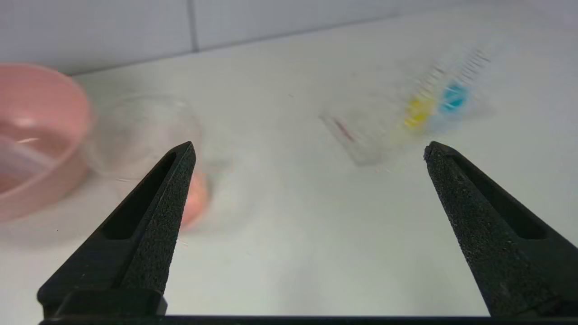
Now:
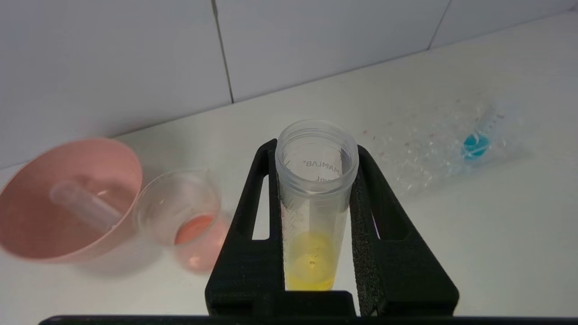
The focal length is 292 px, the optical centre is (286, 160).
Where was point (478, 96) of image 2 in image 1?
[441, 56]
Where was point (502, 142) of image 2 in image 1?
[466, 97]
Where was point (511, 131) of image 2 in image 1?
[473, 87]
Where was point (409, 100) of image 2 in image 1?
[379, 57]
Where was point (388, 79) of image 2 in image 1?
[356, 36]
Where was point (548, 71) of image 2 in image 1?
[494, 39]
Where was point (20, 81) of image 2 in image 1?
out of view
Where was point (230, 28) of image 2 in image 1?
out of view
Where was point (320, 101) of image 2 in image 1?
[290, 53]
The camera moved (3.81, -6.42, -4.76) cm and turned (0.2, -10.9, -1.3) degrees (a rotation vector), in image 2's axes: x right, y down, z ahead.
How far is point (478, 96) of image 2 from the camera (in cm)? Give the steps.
Same point in image 1: (441, 56)
Lens distortion: small
With the camera's turn undone = (441, 56) rotated by (-0.2, 10.9, 1.3) degrees = (524, 48)
Shift in y = 48 - 96 = -48 px
Pixels from centre = 48 - 160 = -112 px
Depth = (focal length * move down - pixels from centre * move ahead) / shift = (292 * (-6.42) - (-112) * (-4.76)) / (-48) = (-1874.64 - 533.12) / (-48) = -2407.76 / (-48) = 50.2 cm
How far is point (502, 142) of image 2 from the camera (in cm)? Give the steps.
Same point in image 1: (466, 97)
Lens distortion: small
With the camera's turn undone = (466, 97) rotated by (-0.2, 10.9, 1.3) degrees = (556, 94)
Shift in x = 556 - 502 = 54 px
Pixels from centre = 556 - 286 = 270 px
Depth = (focal length * move right - pixels from centre * move ahead) / shift = (292 * 3.81 - 270 * (-4.76)) / 54 = (1112.52 - (-1285.2)) / 54 = 2397.72 / 54 = 44.4 cm
